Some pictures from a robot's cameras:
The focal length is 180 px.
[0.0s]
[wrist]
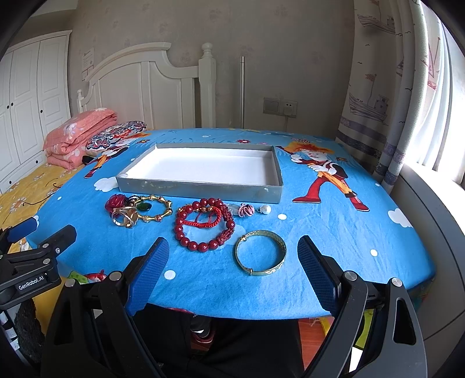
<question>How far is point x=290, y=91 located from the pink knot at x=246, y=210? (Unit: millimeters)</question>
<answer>792 millimetres</answer>
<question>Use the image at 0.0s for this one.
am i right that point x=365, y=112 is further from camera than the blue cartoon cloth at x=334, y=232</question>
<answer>yes</answer>
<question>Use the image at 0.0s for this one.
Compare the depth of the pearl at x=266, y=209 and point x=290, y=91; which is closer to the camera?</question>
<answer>the pearl at x=266, y=209</answer>
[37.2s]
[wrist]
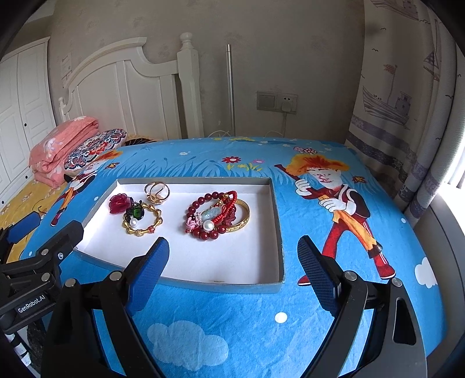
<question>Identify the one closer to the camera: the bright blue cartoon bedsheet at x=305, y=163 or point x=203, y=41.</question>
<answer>the bright blue cartoon bedsheet at x=305, y=163</answer>
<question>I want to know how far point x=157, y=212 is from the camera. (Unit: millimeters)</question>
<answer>255 millimetres</answer>
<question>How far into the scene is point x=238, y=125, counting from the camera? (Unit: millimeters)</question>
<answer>797 millimetres</answer>
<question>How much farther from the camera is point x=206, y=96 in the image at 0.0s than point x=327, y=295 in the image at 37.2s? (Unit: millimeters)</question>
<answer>771 millimetres</answer>
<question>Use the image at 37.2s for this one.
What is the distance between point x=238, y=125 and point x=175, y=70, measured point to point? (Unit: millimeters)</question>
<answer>403 millimetres</answer>
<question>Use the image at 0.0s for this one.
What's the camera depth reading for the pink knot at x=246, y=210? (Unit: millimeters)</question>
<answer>236 millimetres</answer>
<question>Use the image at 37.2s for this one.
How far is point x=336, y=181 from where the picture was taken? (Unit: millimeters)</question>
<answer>320 millimetres</answer>
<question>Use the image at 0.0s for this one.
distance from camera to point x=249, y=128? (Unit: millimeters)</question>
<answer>932 millimetres</answer>
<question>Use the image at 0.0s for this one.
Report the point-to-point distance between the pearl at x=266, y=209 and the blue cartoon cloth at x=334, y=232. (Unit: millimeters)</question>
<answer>105 millimetres</answer>
